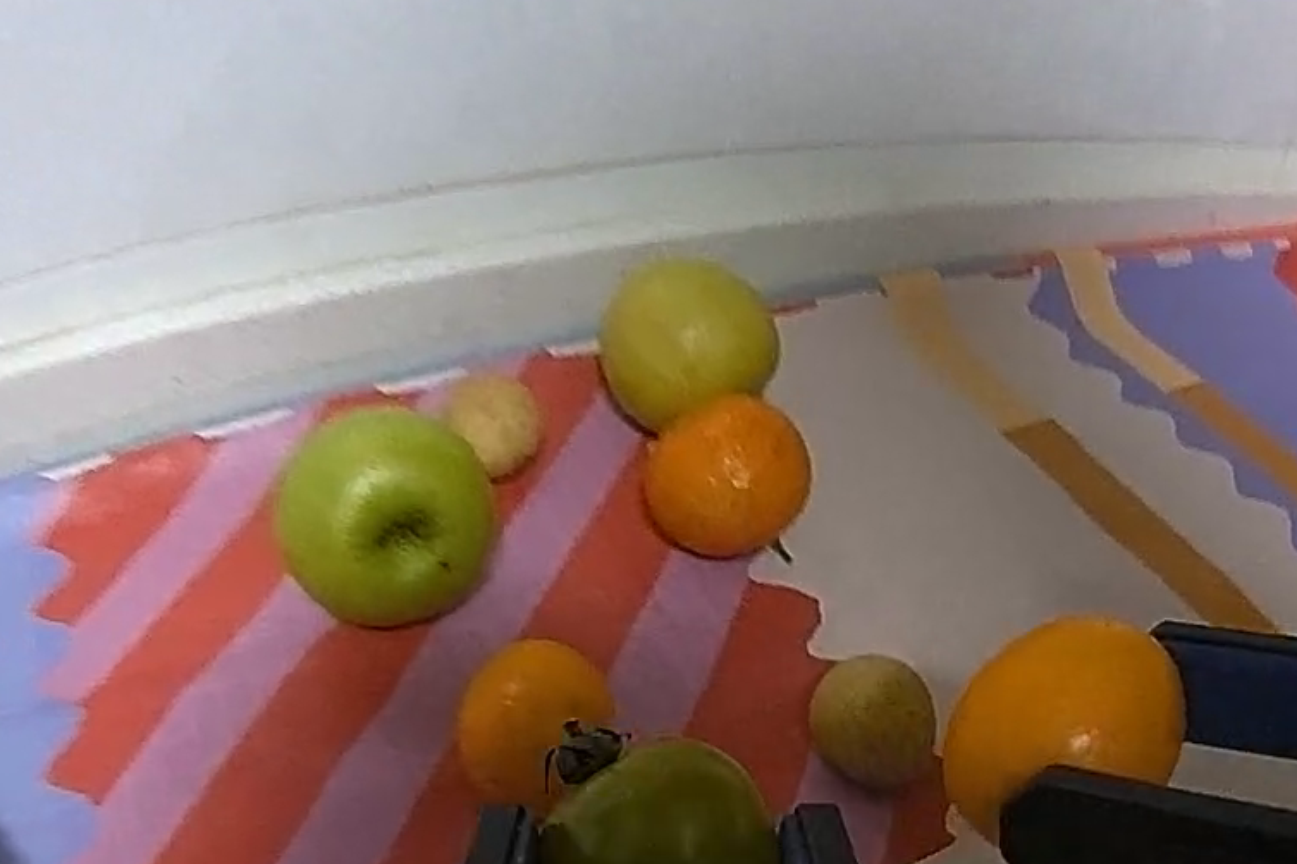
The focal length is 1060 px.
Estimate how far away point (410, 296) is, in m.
0.282
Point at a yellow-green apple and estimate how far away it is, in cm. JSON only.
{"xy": [687, 338], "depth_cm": 27.4}
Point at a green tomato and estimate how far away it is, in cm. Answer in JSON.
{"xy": [659, 863], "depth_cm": 11.5}
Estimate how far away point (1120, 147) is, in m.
0.388
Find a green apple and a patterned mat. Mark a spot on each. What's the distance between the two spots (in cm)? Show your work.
Green apple: at (384, 513), depth ≈ 21.5 cm
Patterned mat: at (255, 670), depth ≈ 22.6 cm
Gap across the image ≈ 4.8 cm
Depth gap = 22.6 - 21.5 = 1.1 cm
Straight-line distance = √(gap across the image² + depth gap²) = √(4.8² + 1.1²) = 4.9 cm
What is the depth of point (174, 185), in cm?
24.3
